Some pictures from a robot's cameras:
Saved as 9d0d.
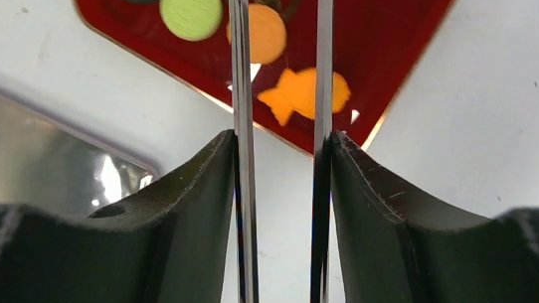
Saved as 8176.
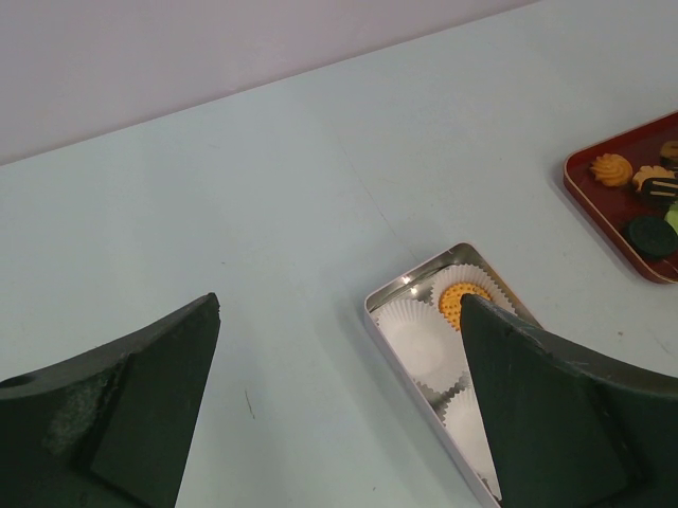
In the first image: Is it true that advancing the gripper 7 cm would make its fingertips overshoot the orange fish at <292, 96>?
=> no
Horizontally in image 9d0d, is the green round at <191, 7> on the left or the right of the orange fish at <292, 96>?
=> left
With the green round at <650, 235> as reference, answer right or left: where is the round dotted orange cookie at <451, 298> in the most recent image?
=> left
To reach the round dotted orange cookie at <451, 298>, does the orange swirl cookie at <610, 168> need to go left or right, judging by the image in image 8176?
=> left
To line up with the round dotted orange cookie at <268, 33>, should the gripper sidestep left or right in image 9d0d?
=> left
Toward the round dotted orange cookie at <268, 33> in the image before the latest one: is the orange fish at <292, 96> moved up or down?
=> up
